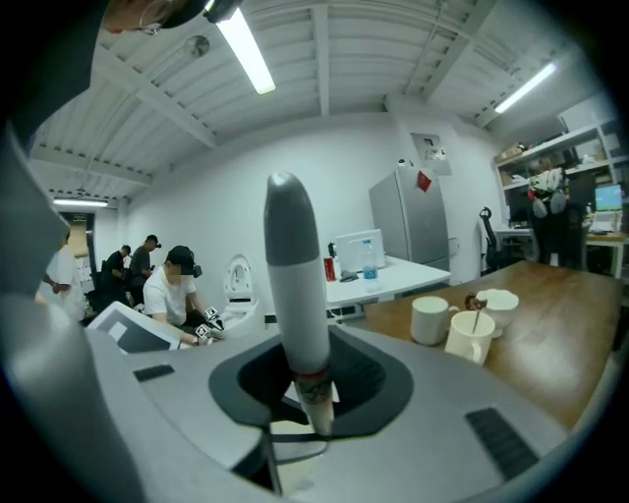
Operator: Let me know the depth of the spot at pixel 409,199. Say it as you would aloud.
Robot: three feet
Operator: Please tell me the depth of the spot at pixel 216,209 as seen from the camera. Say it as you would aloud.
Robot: six feet
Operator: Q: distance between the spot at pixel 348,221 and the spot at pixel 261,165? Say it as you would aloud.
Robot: four feet
